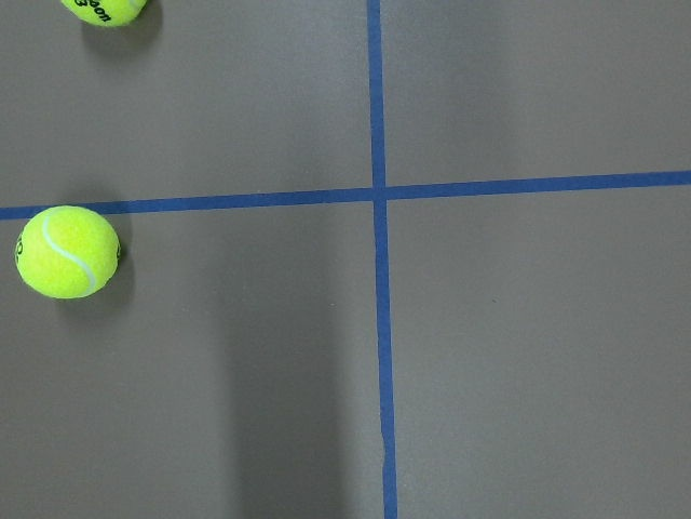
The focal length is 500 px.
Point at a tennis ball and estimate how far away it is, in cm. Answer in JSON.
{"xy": [68, 248], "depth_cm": 33.9}
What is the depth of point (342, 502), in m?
0.379
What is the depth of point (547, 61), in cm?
36.8
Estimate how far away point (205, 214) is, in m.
0.392
